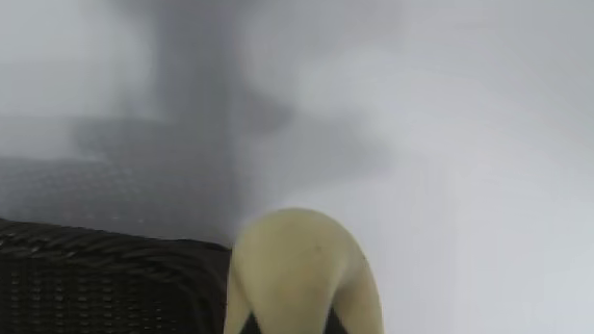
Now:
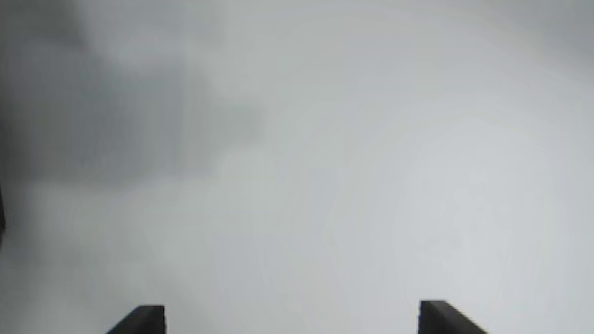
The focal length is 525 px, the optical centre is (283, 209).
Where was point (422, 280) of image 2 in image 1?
out of view
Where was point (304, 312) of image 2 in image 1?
out of view
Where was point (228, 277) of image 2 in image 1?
out of view
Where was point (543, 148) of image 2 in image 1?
out of view
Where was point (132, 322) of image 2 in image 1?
on the gripper
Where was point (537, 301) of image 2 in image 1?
out of view
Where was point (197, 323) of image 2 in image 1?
out of view
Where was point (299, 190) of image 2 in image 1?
out of view
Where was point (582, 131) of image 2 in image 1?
out of view
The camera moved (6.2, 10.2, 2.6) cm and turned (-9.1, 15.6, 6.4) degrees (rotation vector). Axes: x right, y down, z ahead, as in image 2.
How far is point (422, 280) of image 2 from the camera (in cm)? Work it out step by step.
Match in image 1: out of view, so can't triangulate
Depth ≈ 31.0 cm
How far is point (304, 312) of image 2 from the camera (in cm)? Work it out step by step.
Match in image 1: out of view, so can't triangulate
Depth ≈ 31.5 cm
